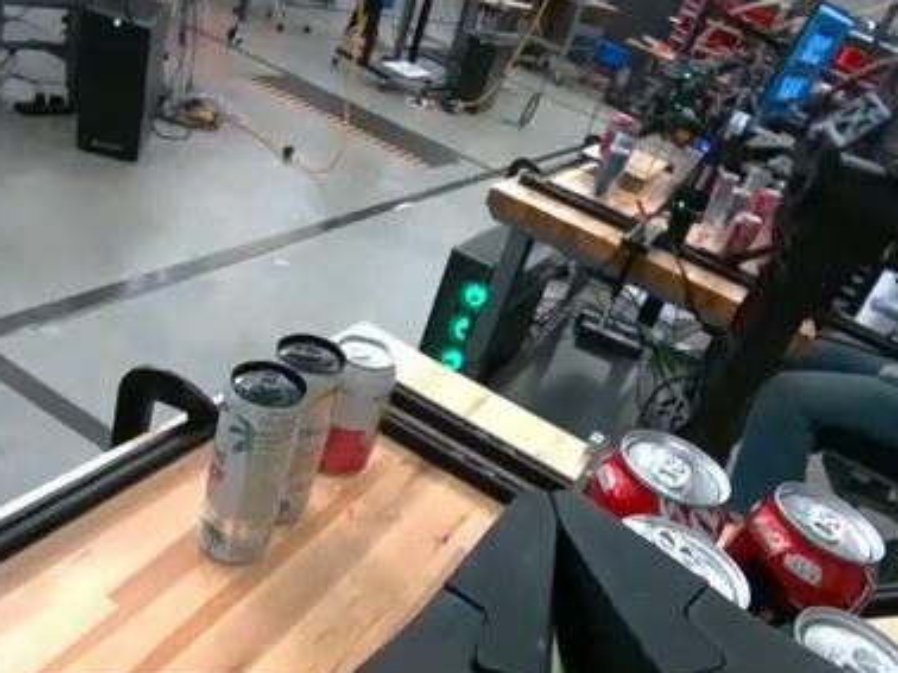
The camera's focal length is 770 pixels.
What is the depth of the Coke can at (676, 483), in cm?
36.1
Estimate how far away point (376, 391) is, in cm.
69.0
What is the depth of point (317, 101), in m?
5.28
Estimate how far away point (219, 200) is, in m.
3.42
